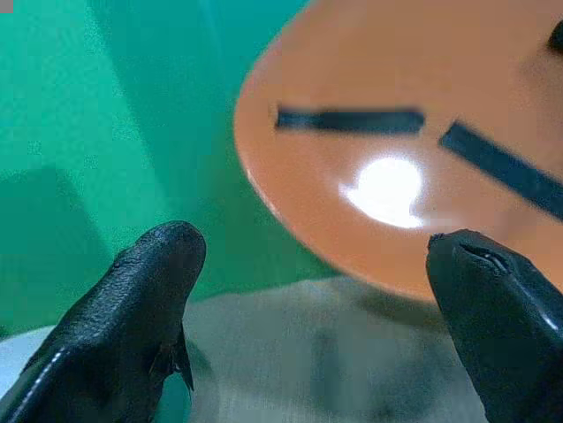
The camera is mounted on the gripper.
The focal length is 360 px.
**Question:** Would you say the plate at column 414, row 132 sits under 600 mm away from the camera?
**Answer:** Yes.

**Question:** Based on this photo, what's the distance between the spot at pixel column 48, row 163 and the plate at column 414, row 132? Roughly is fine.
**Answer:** 334 mm.

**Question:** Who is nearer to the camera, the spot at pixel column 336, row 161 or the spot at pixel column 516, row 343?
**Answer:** The spot at pixel column 516, row 343.

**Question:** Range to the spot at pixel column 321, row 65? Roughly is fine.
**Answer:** 239 mm.

